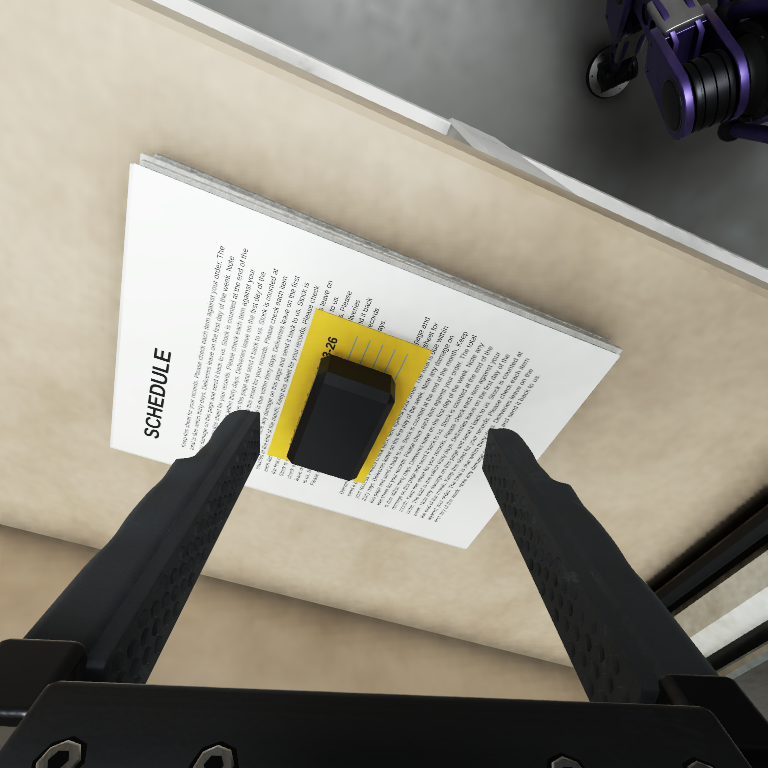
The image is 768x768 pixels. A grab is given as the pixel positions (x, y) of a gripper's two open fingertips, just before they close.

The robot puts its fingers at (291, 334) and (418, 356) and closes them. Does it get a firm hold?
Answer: No

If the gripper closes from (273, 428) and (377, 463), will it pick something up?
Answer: Yes

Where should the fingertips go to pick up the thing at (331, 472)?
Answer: [[290, 391], [392, 425]]

